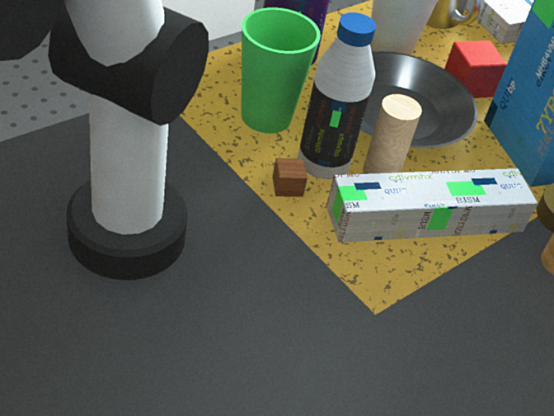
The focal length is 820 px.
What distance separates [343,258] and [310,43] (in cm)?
20.5

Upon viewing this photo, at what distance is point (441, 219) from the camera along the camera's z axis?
27.48 inches

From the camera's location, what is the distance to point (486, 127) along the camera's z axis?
2.745ft

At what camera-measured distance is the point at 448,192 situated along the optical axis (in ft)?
2.297

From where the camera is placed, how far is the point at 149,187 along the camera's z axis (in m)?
0.594

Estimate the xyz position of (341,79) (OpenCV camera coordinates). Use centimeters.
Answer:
(5.3, -10.5, 67.0)

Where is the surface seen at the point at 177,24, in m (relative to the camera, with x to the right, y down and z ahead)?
(-0.061, -0.113, 0.504)

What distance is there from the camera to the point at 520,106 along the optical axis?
77.9cm

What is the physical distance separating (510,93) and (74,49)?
453 millimetres

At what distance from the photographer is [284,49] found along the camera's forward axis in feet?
2.536

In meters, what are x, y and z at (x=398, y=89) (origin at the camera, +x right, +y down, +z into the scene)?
(0.128, -0.124, 0.854)

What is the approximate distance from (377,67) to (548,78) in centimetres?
19.0

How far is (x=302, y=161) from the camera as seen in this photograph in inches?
28.40

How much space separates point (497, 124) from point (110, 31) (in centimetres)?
47.2

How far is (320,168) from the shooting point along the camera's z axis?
29.07 inches

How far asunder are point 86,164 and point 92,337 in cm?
18.3

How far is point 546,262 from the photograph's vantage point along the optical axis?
2.308 feet
